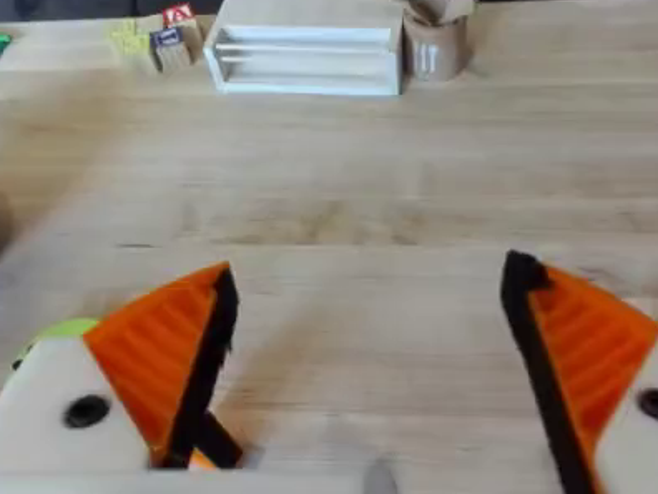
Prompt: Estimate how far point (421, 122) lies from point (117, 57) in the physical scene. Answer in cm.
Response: 35.9

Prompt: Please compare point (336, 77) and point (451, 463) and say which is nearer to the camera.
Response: point (451, 463)

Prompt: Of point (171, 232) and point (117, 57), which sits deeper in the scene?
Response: point (117, 57)

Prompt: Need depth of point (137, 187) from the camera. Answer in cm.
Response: 57.9

